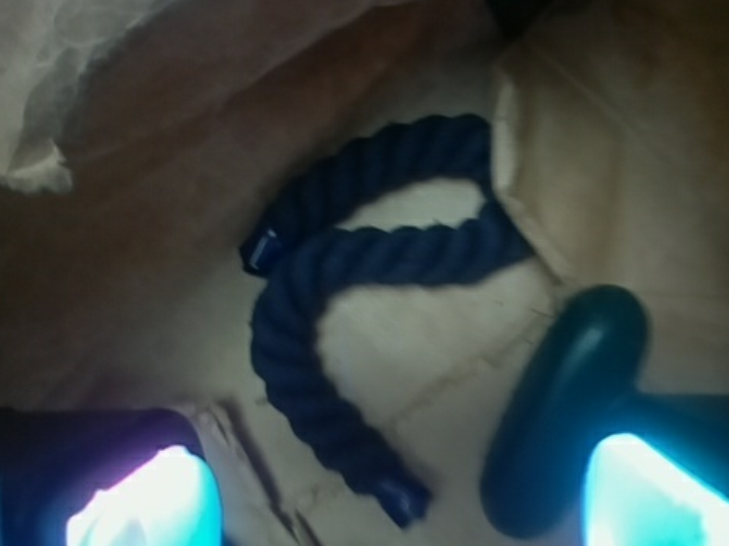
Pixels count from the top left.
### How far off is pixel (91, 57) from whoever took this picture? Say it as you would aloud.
six centimetres

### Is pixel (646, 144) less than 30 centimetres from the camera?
yes

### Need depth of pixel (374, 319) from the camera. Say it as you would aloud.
sixteen centimetres

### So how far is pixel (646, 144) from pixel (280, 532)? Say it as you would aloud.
sixteen centimetres

